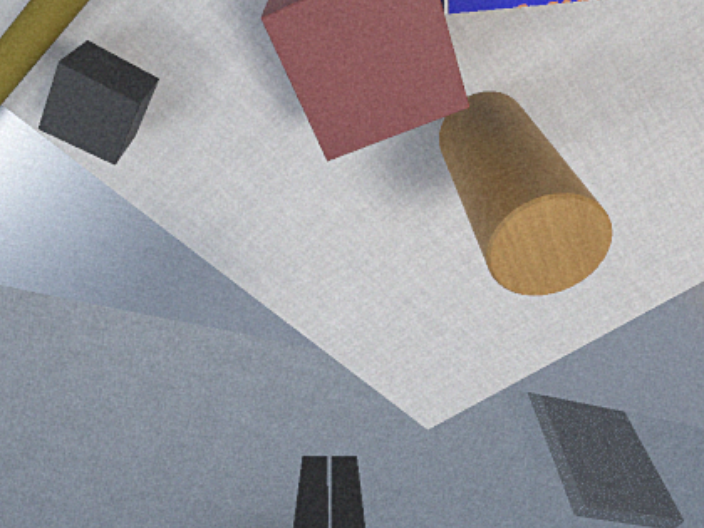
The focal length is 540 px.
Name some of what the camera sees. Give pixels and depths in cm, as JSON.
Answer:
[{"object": "block", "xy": [367, 46], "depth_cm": 15.3}, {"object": "marker", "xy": [25, 42], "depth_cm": 17.9}, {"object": "cylinder", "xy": [522, 198], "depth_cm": 14.6}]

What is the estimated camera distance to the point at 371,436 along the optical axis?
6.082 feet

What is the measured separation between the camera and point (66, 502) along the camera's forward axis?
2.02 meters

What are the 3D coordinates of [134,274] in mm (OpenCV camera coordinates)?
(-101, 5, 254)

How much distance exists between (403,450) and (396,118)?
6.170 ft

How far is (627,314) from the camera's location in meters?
0.28

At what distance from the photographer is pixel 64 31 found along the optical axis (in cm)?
18.9

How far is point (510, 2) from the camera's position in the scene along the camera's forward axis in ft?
0.54

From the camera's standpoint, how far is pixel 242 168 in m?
0.22

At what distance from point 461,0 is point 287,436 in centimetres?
181.6

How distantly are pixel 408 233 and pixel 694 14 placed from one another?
133 mm

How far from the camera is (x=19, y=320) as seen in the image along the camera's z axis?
1.49m

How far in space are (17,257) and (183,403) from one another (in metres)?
1.58

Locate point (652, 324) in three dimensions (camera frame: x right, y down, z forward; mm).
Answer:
(158, 32, 286)

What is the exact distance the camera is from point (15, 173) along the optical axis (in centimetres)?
22.1
